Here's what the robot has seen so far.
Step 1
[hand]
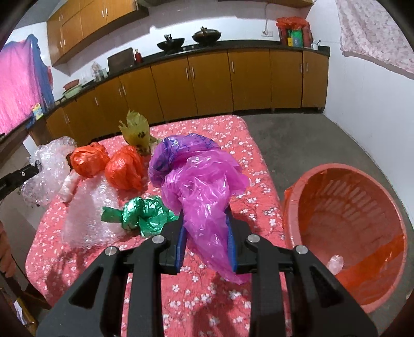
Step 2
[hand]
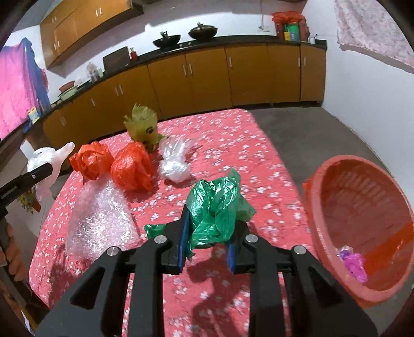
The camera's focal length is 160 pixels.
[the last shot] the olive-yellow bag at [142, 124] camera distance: 0.251 m
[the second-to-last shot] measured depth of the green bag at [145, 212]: 0.198 m
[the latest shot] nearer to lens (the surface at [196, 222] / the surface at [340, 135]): The surface at [196, 222]
